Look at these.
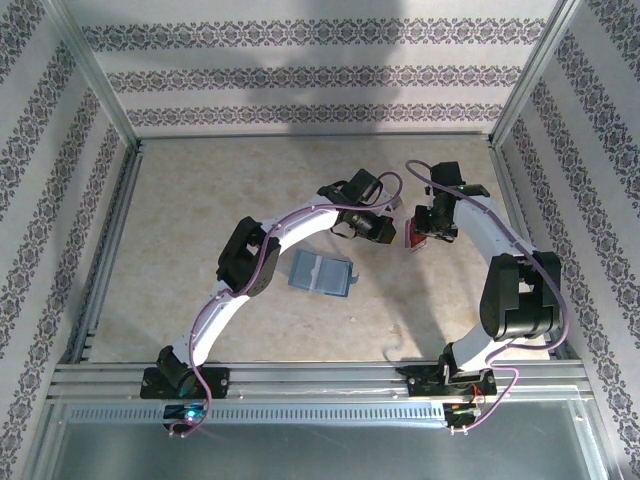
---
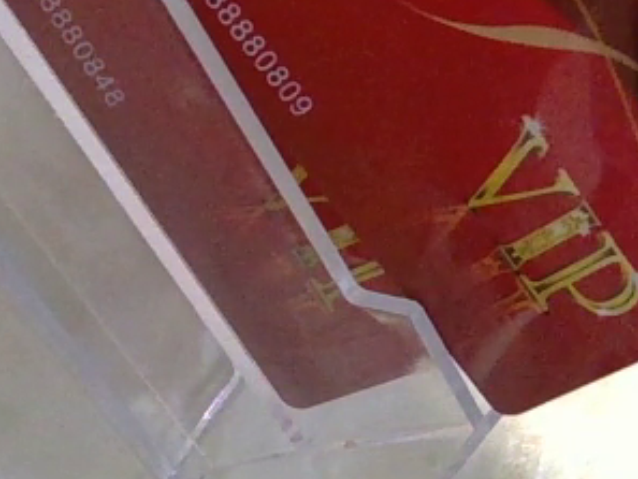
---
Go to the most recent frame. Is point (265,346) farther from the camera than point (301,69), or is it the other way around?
My answer is point (265,346).
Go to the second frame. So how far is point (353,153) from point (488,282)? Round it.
Looks like 1 inch.
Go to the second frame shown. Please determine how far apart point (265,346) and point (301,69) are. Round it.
Roughly 2 inches in a straight line.
